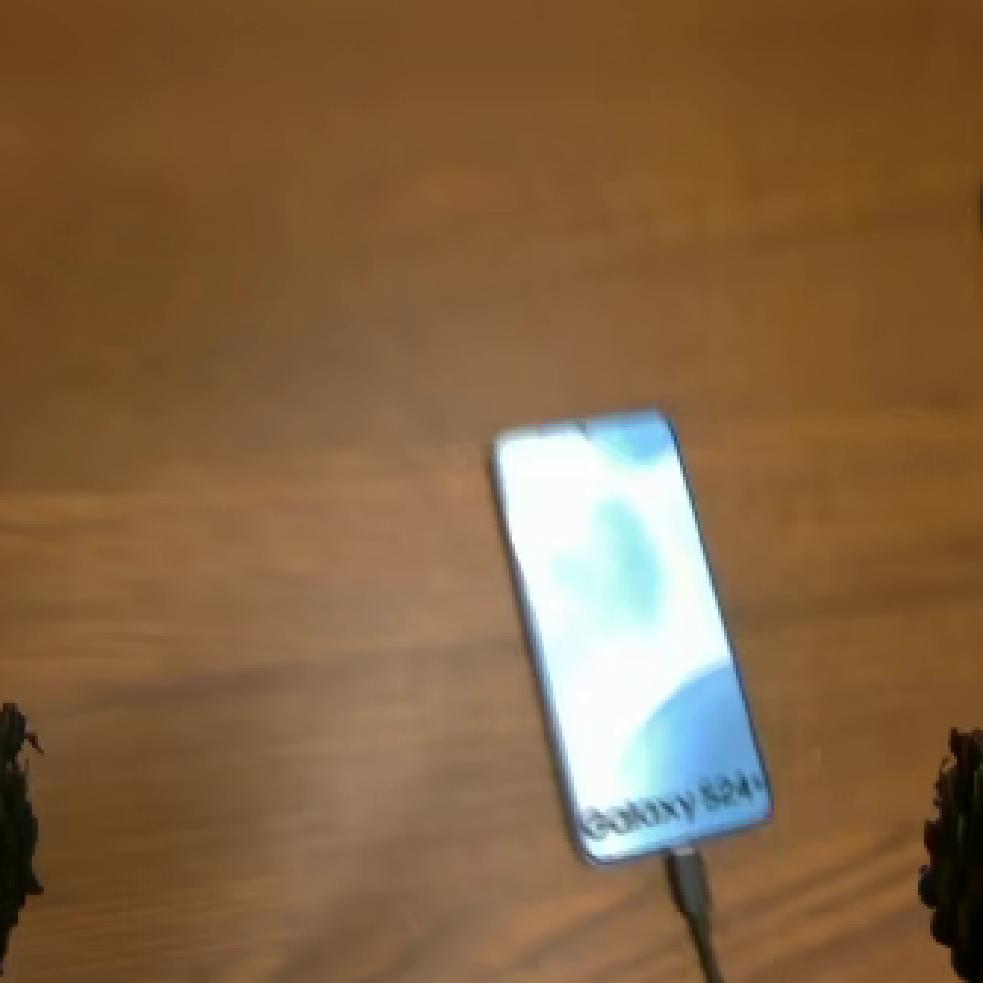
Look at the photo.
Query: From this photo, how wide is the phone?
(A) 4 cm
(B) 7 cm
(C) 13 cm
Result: B
